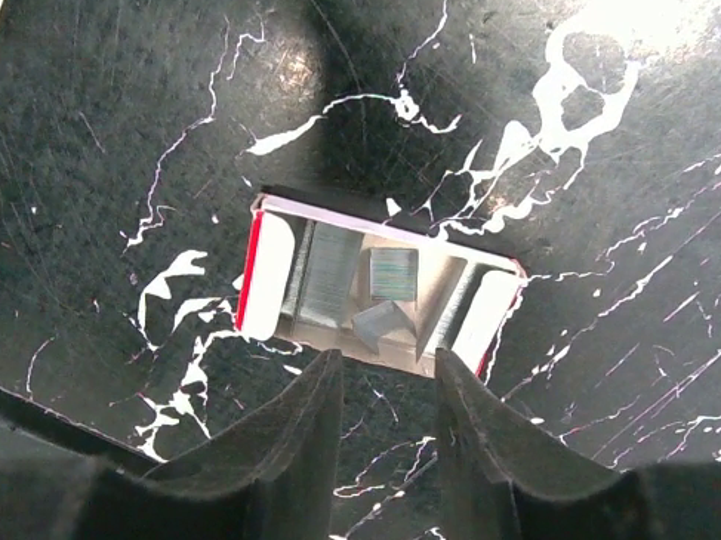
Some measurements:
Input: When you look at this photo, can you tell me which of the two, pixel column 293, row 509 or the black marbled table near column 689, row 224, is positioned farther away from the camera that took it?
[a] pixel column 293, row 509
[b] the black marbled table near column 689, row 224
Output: b
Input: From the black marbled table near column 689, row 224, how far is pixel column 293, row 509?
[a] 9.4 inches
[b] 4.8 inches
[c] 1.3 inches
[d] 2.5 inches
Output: b
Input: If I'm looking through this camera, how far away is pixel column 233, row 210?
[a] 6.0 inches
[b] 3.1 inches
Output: a
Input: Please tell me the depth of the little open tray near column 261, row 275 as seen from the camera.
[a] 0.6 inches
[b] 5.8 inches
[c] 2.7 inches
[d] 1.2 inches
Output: b
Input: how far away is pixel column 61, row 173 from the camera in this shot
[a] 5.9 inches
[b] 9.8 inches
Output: a
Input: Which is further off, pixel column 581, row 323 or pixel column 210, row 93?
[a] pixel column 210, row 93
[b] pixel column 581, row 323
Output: b
